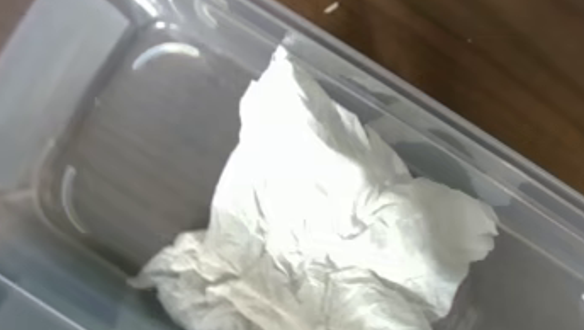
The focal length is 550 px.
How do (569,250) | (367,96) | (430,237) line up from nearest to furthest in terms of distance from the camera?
(367,96)
(430,237)
(569,250)

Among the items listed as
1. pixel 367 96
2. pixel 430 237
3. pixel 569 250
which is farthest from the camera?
pixel 569 250

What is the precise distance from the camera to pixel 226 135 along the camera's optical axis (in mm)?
271

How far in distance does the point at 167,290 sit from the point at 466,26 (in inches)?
7.42

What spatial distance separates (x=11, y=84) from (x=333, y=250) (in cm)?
13.9

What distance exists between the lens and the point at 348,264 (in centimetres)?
23.8

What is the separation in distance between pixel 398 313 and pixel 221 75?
0.454ft

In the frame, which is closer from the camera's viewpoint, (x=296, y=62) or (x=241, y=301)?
(x=296, y=62)

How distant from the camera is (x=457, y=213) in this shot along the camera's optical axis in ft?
0.735

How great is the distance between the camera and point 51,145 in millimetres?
275

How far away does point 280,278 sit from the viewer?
241 mm

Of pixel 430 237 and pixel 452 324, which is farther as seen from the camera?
pixel 452 324

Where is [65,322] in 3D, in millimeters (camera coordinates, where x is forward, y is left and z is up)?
(207, 81, -57)

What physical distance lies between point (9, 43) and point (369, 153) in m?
0.134

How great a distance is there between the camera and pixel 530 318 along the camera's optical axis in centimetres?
24.7

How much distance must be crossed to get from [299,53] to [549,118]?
0.143 m

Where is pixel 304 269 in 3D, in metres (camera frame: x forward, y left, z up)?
(0.241, -0.006, -0.046)

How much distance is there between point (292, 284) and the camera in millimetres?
241

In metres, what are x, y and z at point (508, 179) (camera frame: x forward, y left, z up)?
(0.175, -0.072, -0.005)

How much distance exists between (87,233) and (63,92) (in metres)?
0.065

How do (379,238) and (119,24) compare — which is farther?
(119,24)

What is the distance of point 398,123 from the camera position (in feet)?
0.620

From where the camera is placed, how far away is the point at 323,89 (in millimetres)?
208
